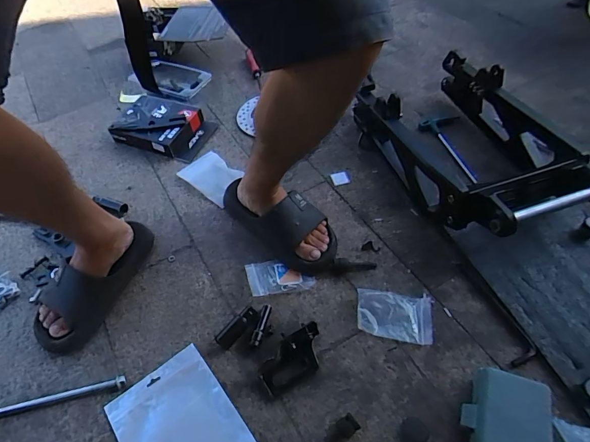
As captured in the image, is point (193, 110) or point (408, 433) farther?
point (193, 110)

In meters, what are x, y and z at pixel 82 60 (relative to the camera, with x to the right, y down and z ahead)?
(-0.635, -0.475, 1.093)

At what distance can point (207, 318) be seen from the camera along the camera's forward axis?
0.611 metres

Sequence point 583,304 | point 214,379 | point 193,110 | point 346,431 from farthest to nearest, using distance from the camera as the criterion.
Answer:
point 193,110
point 583,304
point 214,379
point 346,431

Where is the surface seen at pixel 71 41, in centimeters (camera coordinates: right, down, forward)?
(-69.6, -55.6, 114.2)

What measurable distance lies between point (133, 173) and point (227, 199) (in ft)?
0.809

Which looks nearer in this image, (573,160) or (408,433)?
(408,433)

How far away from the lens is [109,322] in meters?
0.608

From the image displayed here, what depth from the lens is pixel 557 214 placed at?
77.1cm

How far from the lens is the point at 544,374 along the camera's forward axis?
0.552m

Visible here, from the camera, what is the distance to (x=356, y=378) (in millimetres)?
555

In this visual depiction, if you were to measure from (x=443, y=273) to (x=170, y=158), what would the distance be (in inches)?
24.50

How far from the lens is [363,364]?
566 mm

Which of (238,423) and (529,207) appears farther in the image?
(529,207)

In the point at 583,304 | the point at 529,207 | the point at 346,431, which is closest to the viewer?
the point at 346,431

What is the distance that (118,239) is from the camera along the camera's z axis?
623 millimetres

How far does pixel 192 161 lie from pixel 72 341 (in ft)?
1.453

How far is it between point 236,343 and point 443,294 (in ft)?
1.144

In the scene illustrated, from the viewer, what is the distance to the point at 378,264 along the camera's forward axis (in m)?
0.667

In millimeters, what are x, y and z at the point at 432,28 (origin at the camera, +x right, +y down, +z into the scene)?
(408, -578, 1195)

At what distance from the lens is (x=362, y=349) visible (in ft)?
1.902

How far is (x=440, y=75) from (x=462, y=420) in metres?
0.783

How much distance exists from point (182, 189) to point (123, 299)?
0.882ft
